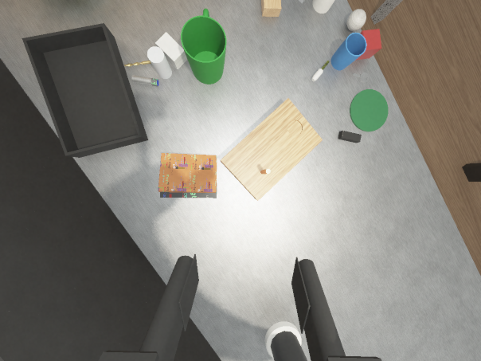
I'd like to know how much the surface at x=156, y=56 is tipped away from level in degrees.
0
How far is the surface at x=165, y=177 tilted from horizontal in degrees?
17
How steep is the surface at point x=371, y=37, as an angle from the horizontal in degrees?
0
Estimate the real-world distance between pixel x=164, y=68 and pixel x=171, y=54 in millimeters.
34
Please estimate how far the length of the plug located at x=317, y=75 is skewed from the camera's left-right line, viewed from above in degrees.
50
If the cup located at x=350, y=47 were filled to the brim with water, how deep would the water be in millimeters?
62
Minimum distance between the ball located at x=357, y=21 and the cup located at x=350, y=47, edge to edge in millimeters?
45
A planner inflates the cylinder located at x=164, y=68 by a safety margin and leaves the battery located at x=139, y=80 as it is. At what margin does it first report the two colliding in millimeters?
9
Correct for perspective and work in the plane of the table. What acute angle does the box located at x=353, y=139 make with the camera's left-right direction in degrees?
10
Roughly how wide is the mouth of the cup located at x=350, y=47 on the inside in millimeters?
44
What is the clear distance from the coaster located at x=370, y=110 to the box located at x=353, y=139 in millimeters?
17
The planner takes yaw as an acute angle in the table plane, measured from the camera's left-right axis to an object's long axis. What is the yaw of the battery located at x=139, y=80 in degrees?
6
